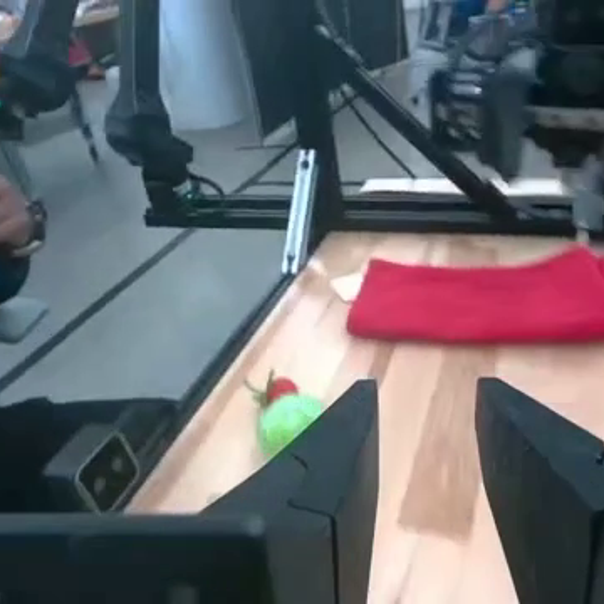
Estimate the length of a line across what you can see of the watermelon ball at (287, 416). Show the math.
Physical size ≈ 4.6 cm
Endpoints: (259, 442), (311, 396)
Size in pixels = √((311 - 259)² + (442 - 396)²) = 69 px
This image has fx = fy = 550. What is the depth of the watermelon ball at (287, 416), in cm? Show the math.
Depth = focal length × physical size / size in pixels = 550 × 4.6 / 69 = 36.7 cm
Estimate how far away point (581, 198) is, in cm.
65.2
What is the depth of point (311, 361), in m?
0.481
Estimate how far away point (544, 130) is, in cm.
32.9
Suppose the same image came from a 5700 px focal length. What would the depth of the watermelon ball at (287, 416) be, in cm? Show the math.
Depth = focal length × physical size / size in pixels = 5700 × 4.6 / 69 = 380.0 cm
